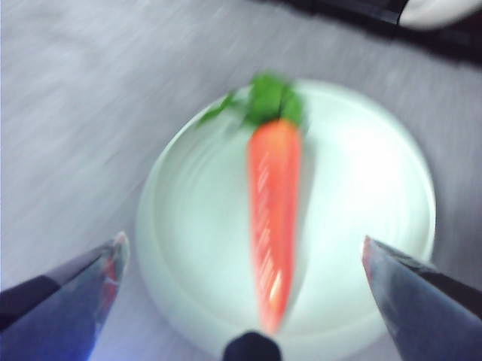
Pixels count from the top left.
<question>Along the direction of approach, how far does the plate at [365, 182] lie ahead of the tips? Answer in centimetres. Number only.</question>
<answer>11.1</answer>
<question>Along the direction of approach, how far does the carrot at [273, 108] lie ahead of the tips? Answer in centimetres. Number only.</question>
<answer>13.1</answer>
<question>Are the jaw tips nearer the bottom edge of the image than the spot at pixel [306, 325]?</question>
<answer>no</answer>
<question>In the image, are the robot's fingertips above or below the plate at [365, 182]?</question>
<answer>below</answer>
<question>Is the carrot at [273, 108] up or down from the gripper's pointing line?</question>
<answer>up</answer>
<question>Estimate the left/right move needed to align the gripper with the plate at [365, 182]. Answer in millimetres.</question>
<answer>85 to the right</answer>
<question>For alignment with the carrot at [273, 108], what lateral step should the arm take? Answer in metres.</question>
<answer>0.020 to the right</answer>
